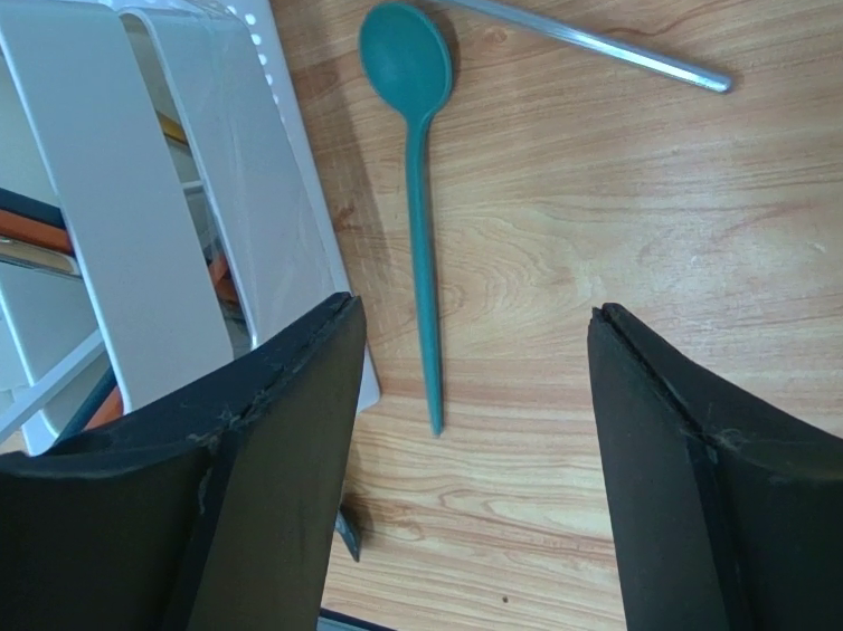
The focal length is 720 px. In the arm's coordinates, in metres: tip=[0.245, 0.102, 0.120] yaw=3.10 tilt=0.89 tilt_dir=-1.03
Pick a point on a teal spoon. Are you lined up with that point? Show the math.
Teal spoon: at (403, 42)
Going straight down, the gripper lands at: (663, 228)
Error right in the image ~ -0.097 m
Error up in the image ~ 0.064 m
Image right, in the arm's axes = (cos(yaw), sin(yaw)) = (cos(3.10), sin(3.10)) = (-0.999, 0.042)
Image up, in the arm's axes = (-sin(yaw), cos(yaw)) = (-0.042, -0.999)
Move = error right * image right + error up * image up = -0.097 * (-0.999, 0.042) + 0.064 * (-0.042, -0.999) = (0.094, -0.068) m
Target = tip + move = (0.245, 0.102) + (0.094, -0.068) = (0.339, 0.034) m
Length of the move = sqrt(0.094**2 + (-0.068)**2) = 0.116 m
Lined up (within 0.02 m)? 0.116 >= 0.02, so no
